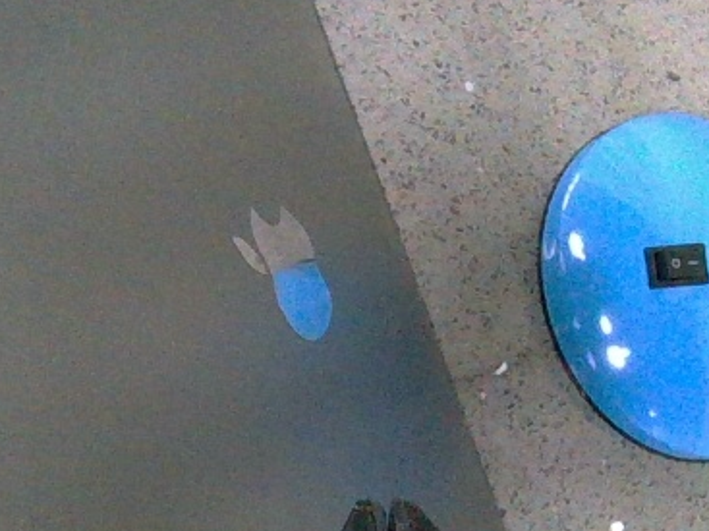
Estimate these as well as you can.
> Measure how far the point at (418, 203) and the small black switch at (679, 265) are from each other. [centimeters]
Estimated: 9.5 cm.
> Estimate how far from the lens the point at (402, 76) is. [centimeters]
That's 30.0 cm.
> Please tell me the depth of the small black switch at (679, 265) as seen from the camera. [centimeters]
28.1 cm or so.
> What's the range from the camera to the point at (551, 58), in centimeters?
Roughly 33.2 cm.
> Which of these two is further from the camera: the point at (454, 213), the point at (543, 18)?
My answer is the point at (543, 18).
> Along the viewing direction, how far away is the point at (482, 10), in centimeters?
Roughly 32.4 cm from the viewpoint.
> Please estimate how far the point at (373, 87) lies from the point at (482, 10). [centimeters]
Somewhere around 6.5 cm.
